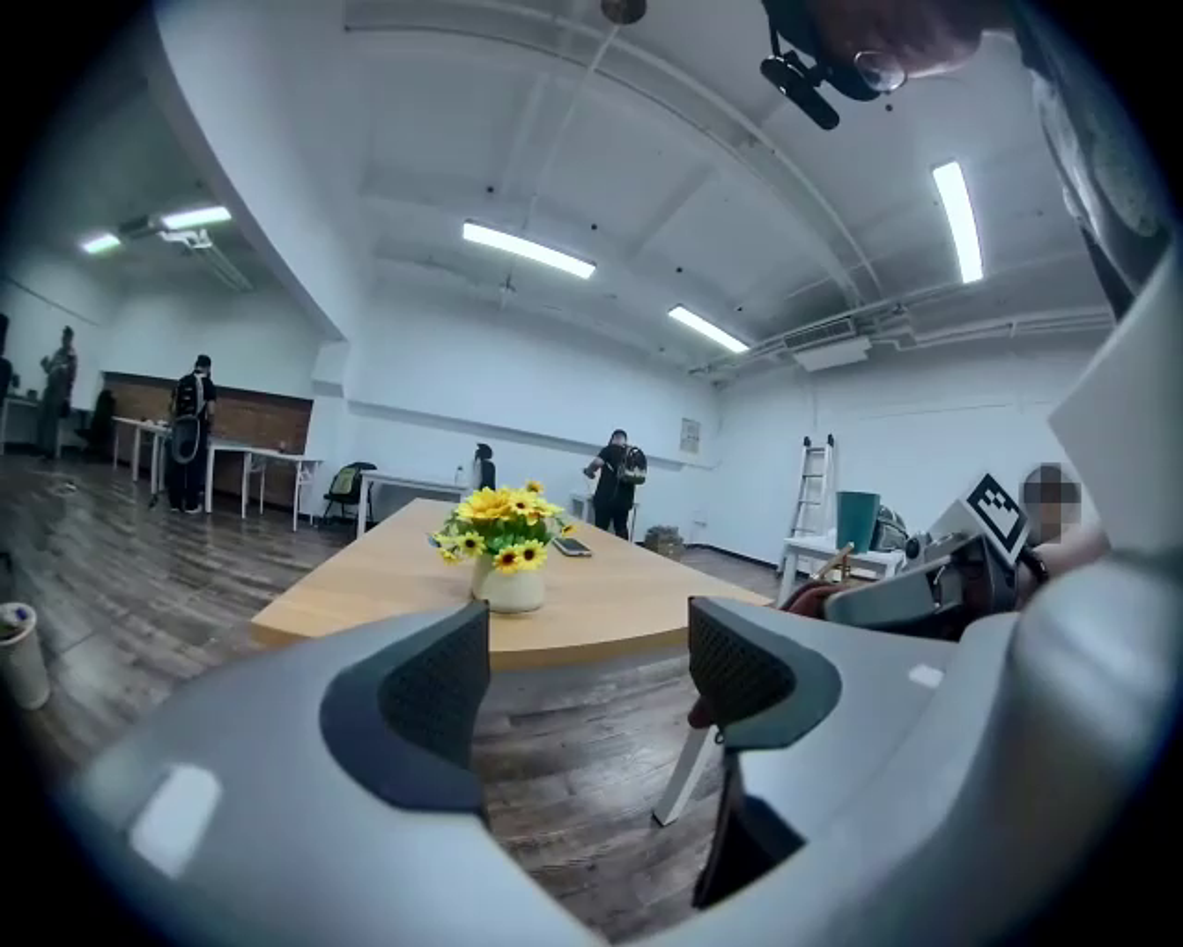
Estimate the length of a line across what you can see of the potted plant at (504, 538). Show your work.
Actual size ≈ 15.5 cm
Opposite edges: (467, 497), (542, 579)
Size in the image = √((542 − 467)² + (579 − 497)²) = 111 px
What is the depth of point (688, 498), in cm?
463.1
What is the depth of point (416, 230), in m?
2.127
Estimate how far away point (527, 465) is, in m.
3.590
